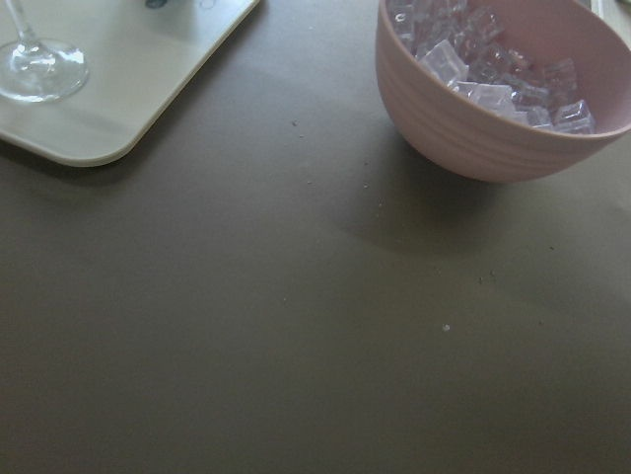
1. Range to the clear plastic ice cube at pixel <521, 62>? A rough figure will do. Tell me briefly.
The camera is 14 inches from the clear plastic ice cube at pixel <521, 62>.
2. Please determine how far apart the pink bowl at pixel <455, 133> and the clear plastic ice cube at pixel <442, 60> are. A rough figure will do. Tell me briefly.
Around 4 inches.
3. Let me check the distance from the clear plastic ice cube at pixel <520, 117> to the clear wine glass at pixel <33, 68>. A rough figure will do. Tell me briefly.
It's about 15 inches.
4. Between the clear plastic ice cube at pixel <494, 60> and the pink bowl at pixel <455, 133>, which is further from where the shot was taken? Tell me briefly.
The clear plastic ice cube.
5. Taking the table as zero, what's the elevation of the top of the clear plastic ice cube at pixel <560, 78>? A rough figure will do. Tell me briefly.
It reaches 3 inches.
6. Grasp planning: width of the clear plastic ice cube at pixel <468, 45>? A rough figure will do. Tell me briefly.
Roughly 1 inch.
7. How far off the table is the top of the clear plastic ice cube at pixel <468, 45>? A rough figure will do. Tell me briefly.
It reaches 3 inches.
